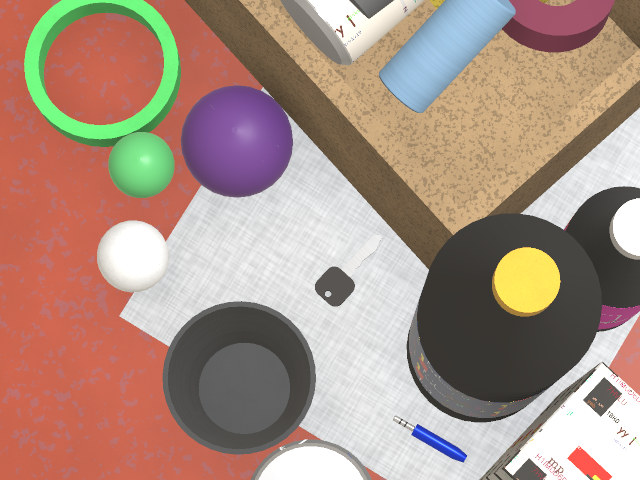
As the crow flies, the point at x=287, y=162 to the ball at pixel x=132, y=256 is 0.1 metres.
Measured from the camera, the farther of the ball at pixel x=132, y=256 and the bottle at pixel x=502, y=316 is the ball.
The estimated depth of the point at x=465, y=131 from the camera is 1.3 metres.
The image puts the point at x=474, y=286 at a depth of 1.0 metres.
